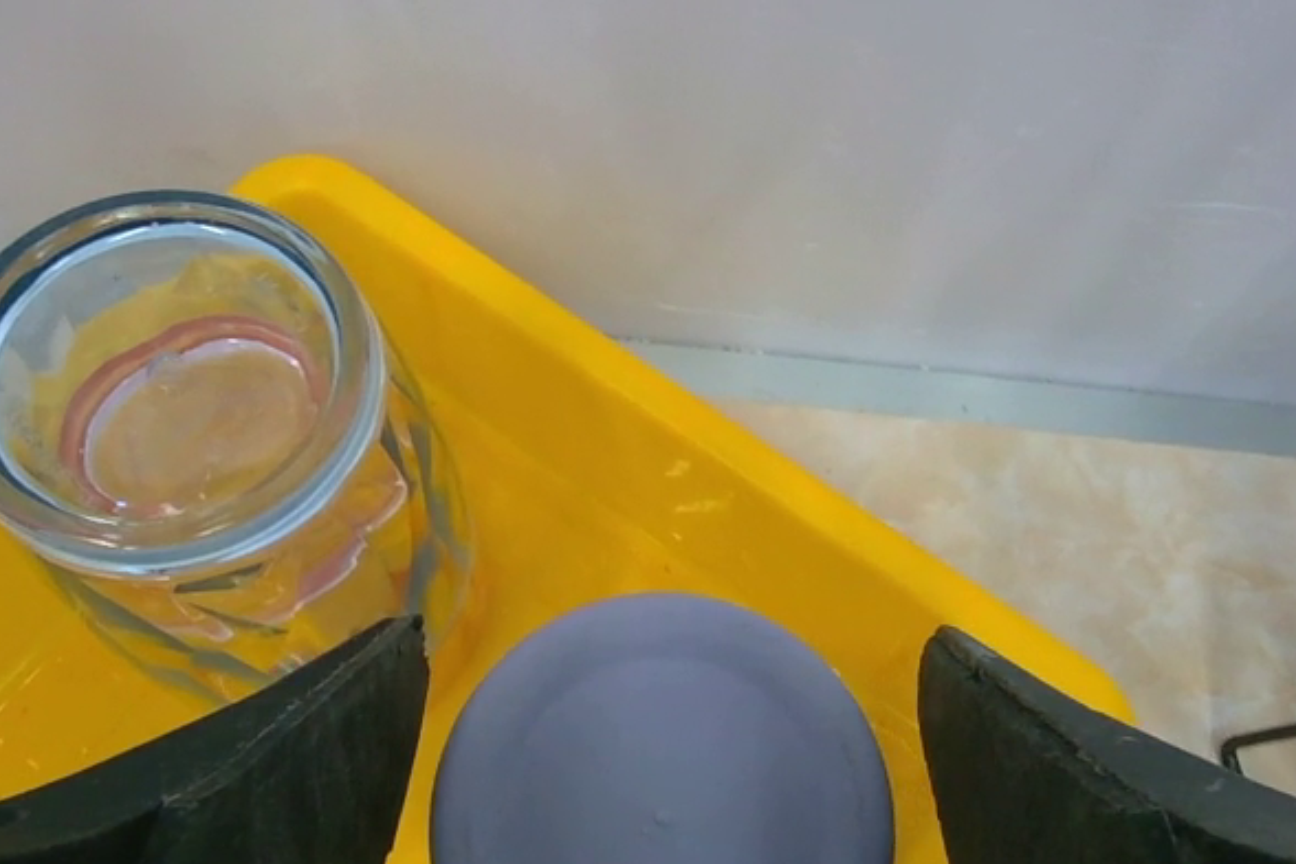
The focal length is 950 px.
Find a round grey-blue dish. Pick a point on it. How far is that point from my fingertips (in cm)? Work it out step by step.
Where the fingertips would meet: at (662, 651), depth ≈ 14.9 cm
Round grey-blue dish: at (661, 825), depth ≈ 11.2 cm
Forward = object depth - fingertip depth = 11.2 - 14.9 = -3.7 cm
Right of the fingertips ≈ 0.0 cm
Down from the fingertips ≈ 1.6 cm
Total distance = √(forward² + right² + down²) = √((-3.7)² + 0.0² + 1.6²) = 4.0 cm
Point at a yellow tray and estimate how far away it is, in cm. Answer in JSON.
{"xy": [592, 462], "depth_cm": 25.2}
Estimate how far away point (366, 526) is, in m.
0.160
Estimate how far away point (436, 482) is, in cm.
18.6
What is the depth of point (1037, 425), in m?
0.299
